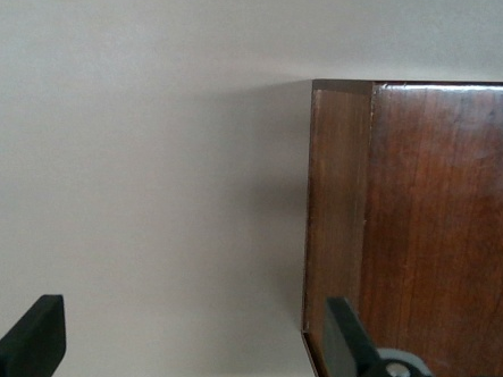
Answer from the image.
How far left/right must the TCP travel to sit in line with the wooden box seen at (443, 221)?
7.6 in right
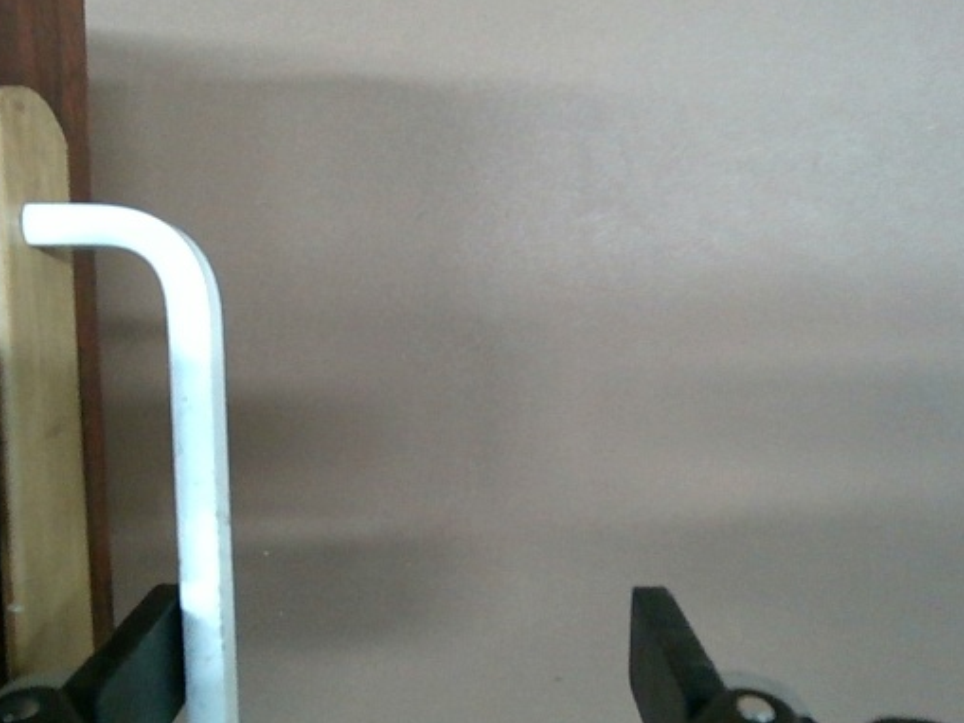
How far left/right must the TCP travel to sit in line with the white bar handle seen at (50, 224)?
2.6 in left
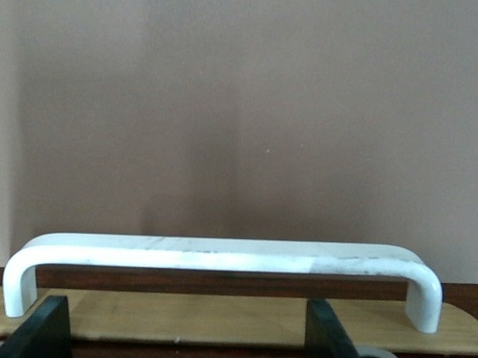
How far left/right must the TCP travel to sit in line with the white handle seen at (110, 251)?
1.2 in left
